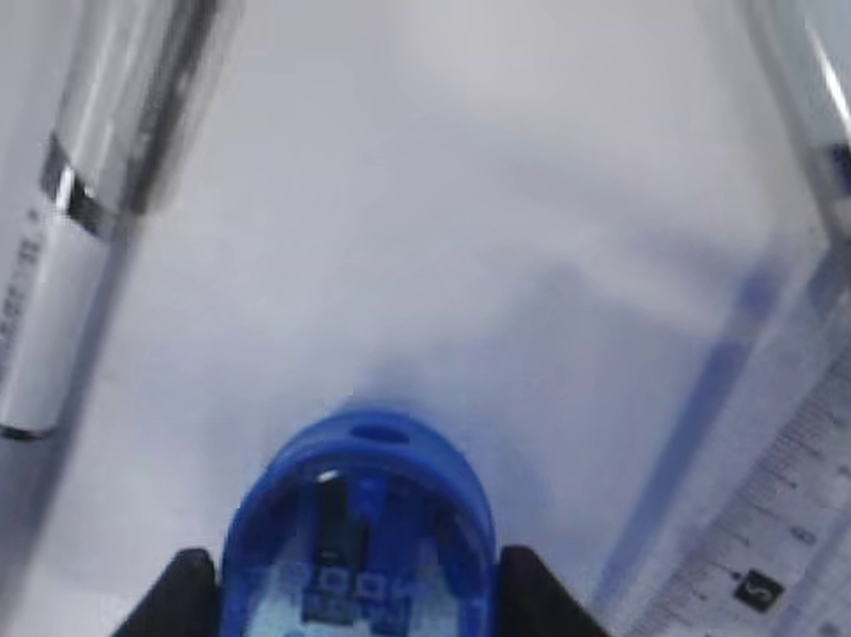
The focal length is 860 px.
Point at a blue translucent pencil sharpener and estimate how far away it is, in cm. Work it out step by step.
Location: (359, 618)
Opposite edges: (223, 562), (494, 574)
Size in the image = √((494 − 223)² + (574 − 562)²) = 271 px
Physical size ≈ 3.4 cm
Depth = focal length × physical size / size in the image = 860 × 3.4 / 271 = 10.8 cm
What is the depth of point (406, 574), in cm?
10.7
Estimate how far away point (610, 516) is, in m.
0.127
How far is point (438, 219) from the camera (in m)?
0.121
